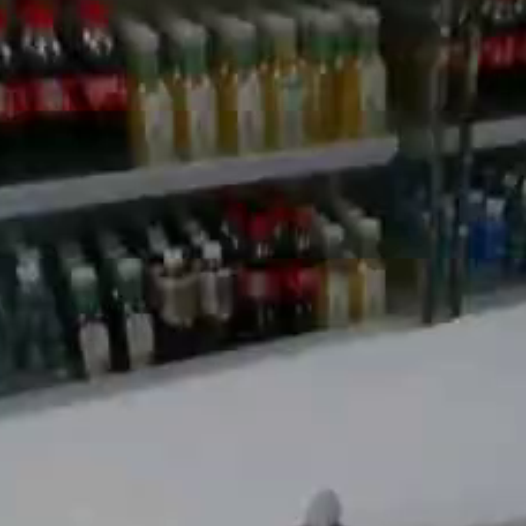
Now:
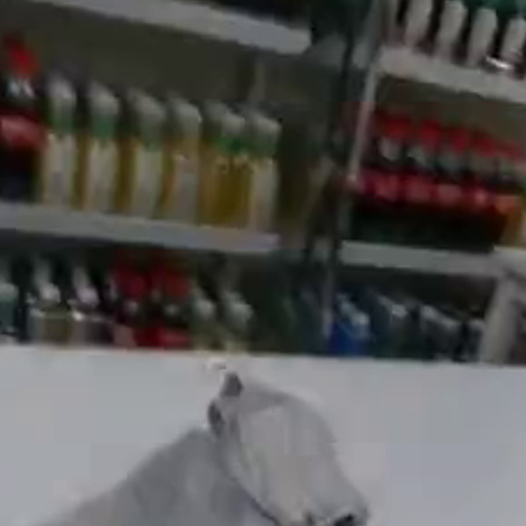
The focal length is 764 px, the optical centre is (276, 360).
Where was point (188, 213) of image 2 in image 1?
[299, 136]
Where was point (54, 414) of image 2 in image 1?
[408, 445]
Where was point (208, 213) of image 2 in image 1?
[320, 130]
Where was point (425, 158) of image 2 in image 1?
out of view
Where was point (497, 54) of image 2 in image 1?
out of view
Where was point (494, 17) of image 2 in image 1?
out of view
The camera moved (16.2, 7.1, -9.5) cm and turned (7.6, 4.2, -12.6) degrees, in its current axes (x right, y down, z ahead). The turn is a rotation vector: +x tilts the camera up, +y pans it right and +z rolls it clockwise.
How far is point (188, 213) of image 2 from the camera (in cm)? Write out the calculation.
Same point in image 1: (299, 136)
Lens distortion: small
Corrected for the turn = (299, 136) rotated by (-7.6, -4.2, 12.6) degrees = (279, 246)
Disparity in x = 279 − 188 = 91 px
Pixels from centre = 279 − 276 = 3 px
Depth = (focal length × move right − pixels from centre × move ahead) ÷ disparity = (764 × 16.2 − 3 × (-9.5)) ÷ 91 = (12376.8 − (-28.5)) ÷ 91 = 12405.3 ÷ 91 = 136.3 cm
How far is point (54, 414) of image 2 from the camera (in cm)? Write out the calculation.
Same point in image 1: (408, 445)
Lens distortion: small
Corrected for the turn = (408, 445) rotated by (-7.6, -4.2, 12.6) degrees = (321, 569)
Disparity in x = 321 − 54 = 267 px
Pixels from centre = 321 − 276 = 45 px
Depth = (focal length × move right − pixels from centre × move ahead) ÷ disparity = (764 × 16.2 − 45 × (-9.5)) ÷ 267 = (12376.8 − (-427.5)) ÷ 267 = 12804.3 ÷ 267 = 48.0 cm
